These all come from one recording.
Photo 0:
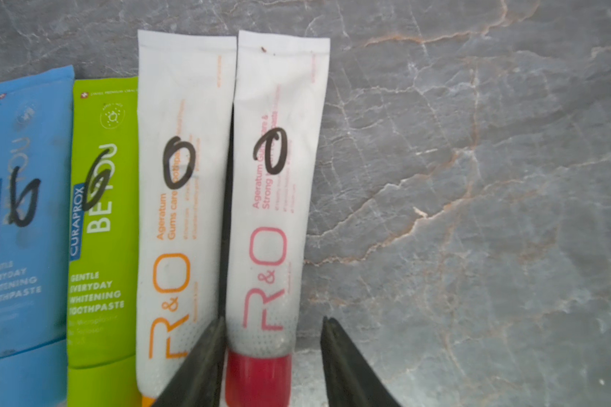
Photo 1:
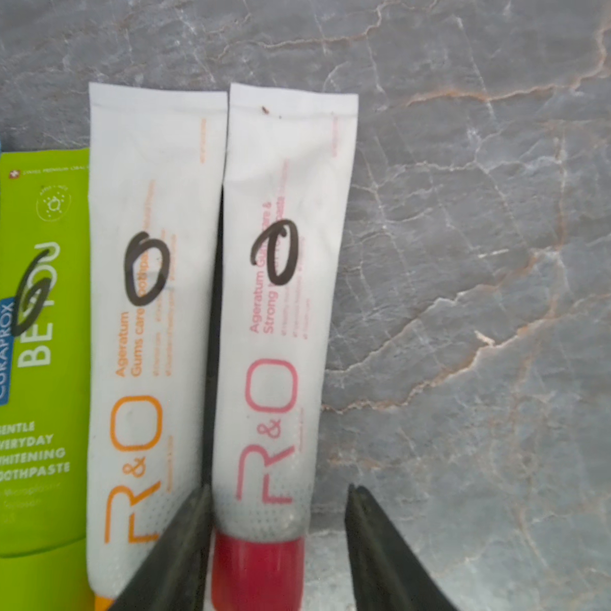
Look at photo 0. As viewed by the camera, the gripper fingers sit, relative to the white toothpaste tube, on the right.
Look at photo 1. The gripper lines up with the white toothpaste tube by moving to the left.
